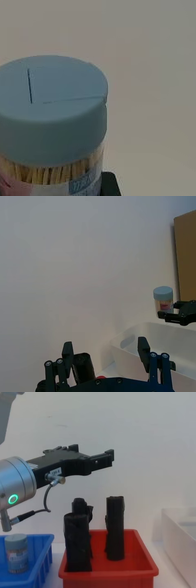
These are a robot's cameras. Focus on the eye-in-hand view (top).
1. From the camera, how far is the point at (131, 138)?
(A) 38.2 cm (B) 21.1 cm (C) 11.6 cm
(A)
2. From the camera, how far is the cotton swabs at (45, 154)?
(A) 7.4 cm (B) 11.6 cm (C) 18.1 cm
(B)
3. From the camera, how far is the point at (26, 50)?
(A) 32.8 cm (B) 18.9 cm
(A)
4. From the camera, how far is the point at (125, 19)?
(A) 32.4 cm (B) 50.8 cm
(A)
